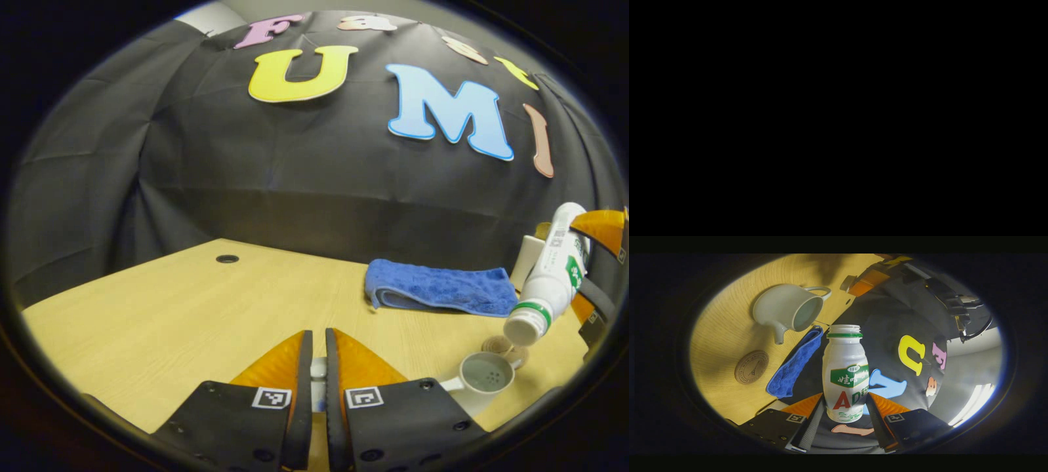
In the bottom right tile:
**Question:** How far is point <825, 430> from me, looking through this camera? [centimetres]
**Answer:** 43.4 centimetres

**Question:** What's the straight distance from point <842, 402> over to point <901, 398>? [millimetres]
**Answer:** 657 millimetres

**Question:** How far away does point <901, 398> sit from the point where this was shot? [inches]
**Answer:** 21.4 inches

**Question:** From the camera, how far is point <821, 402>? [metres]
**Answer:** 0.119 metres

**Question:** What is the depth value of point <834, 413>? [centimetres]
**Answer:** 12.5 centimetres

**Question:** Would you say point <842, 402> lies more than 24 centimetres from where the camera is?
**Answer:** no

